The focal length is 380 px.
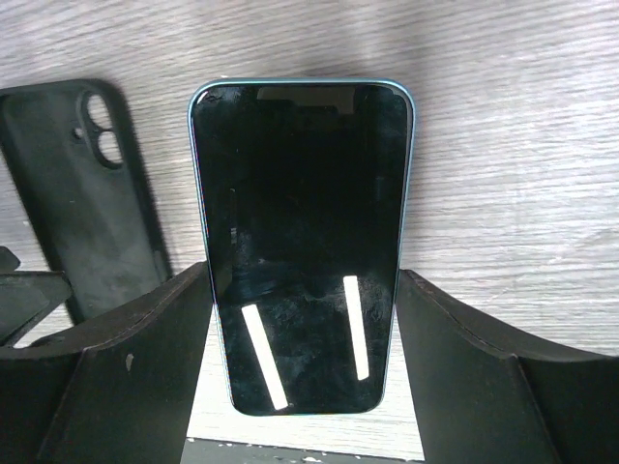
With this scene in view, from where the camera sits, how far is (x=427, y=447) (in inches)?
4.24

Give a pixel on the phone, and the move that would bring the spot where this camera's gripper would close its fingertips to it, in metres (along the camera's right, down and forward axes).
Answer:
[302,222], offset (0.000, -0.021, -0.019)

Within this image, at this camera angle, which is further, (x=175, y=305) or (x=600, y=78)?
(x=600, y=78)

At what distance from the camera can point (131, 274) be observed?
221 millimetres

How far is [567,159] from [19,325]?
0.782ft

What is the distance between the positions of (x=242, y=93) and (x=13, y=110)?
0.157 meters

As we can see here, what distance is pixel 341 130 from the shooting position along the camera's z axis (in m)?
0.117

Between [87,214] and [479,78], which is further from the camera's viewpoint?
[87,214]

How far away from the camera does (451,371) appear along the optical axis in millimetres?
89

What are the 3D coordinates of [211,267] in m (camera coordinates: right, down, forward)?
(-0.036, 0.013, 0.137)

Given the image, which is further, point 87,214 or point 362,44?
point 87,214

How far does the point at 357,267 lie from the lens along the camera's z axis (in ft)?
0.449

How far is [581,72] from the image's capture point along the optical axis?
136mm

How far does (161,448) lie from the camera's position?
3.78 inches

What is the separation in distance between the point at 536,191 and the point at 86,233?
0.230m

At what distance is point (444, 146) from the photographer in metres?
0.156

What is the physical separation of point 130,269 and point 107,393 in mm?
165

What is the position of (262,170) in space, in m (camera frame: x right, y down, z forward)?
(-0.016, -0.020, 0.122)
